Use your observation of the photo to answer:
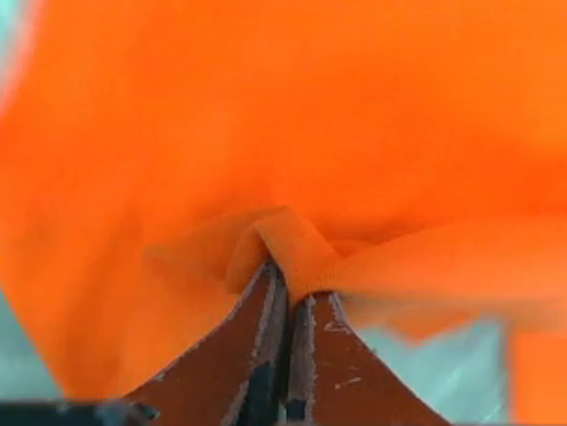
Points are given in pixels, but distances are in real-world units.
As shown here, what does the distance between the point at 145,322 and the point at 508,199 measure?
6.18 inches

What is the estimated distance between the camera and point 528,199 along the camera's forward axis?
30.6 cm

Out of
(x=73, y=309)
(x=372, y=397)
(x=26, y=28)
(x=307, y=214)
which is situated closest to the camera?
(x=372, y=397)

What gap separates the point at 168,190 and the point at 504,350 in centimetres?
16.7

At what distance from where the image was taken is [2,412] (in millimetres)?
35

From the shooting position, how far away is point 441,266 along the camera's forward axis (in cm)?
27.0

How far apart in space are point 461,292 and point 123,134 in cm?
13.9

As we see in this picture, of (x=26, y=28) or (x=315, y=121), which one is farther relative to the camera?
(x=315, y=121)

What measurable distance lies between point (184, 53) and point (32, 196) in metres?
0.068

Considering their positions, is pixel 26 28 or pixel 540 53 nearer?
pixel 26 28

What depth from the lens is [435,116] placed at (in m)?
0.283

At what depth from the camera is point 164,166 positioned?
25.1 cm

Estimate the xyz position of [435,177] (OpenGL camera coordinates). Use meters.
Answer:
(0.061, 0.014, -0.289)

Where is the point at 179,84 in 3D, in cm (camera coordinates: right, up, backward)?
(-3.5, 4.3, -24.6)

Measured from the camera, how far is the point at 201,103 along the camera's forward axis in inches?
9.85

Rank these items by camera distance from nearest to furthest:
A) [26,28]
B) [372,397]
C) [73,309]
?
[372,397] → [26,28] → [73,309]

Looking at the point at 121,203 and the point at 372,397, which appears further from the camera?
the point at 121,203

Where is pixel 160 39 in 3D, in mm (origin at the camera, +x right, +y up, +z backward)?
(-40, 57, -240)

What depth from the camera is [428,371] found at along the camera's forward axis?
0.306 meters

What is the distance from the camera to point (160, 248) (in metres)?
0.251

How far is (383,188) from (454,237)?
0.033 metres

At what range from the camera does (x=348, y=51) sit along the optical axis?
0.867 ft

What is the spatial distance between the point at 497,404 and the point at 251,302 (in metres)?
0.238
